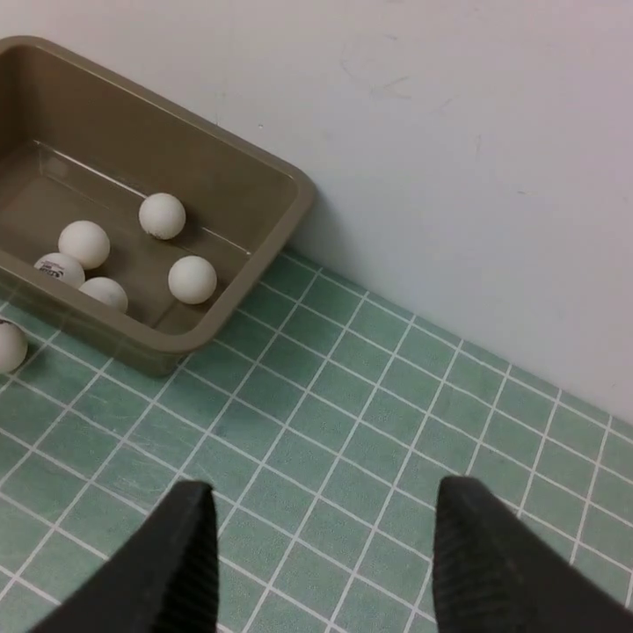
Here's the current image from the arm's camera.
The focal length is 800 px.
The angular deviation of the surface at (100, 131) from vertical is 6°.
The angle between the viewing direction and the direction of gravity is 41°.
